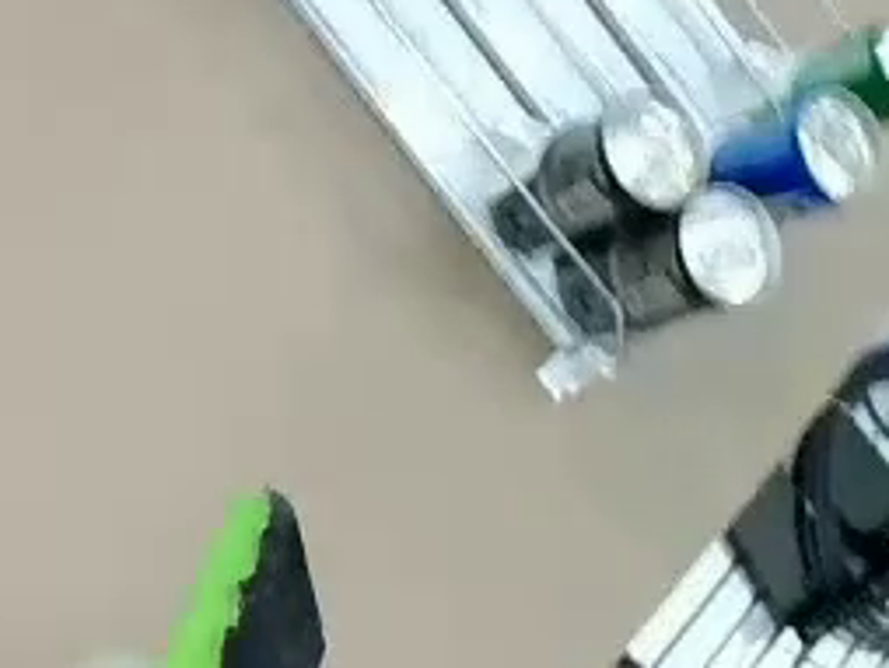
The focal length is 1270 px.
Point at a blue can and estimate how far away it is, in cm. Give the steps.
Position in the image: (806, 155)
Endpoints: (772, 113), (823, 204)
Size in the image = sqrt((823 - 772)^2 + (204 - 113)^2) = 104 px
Physical size ≈ 4.8 cm
Distance = focal length * physical size / size in the image = 1270 * 4.8 / 104 = 58.6 cm
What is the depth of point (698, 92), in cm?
70.3
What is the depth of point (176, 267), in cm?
54.9
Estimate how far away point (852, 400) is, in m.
0.90
